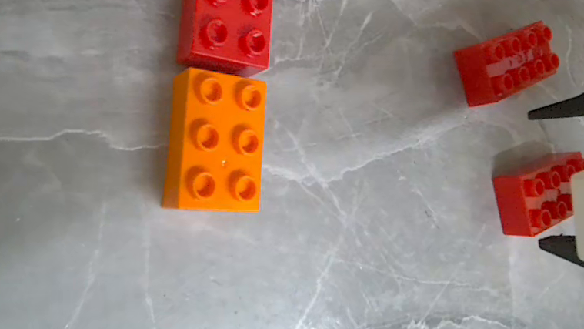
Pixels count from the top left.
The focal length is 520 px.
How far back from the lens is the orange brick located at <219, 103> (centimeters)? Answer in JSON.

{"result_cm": 19}

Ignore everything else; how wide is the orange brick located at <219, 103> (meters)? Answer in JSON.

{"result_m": 0.03}

